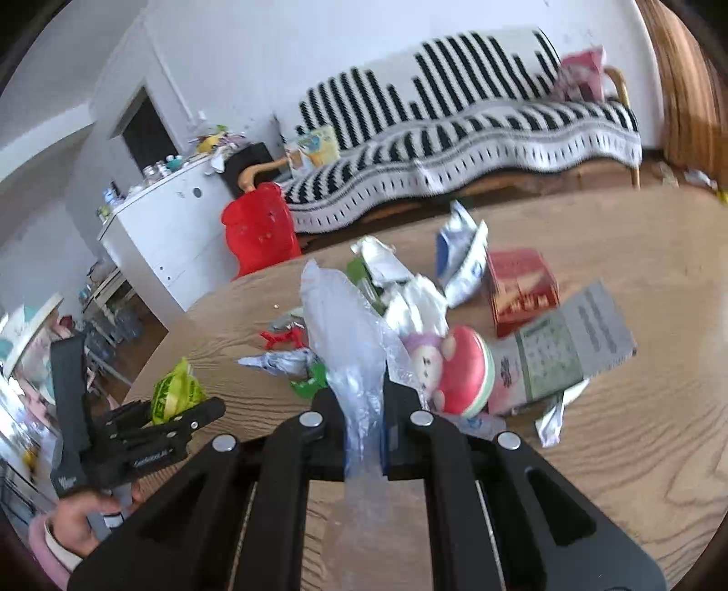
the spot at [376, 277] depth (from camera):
27.5 cm
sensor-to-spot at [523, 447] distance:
6.3 cm
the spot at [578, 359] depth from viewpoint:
12.2 cm
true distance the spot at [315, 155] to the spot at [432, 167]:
76.8 cm
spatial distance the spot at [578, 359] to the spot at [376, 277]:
19.7 cm
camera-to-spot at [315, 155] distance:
130.6 cm
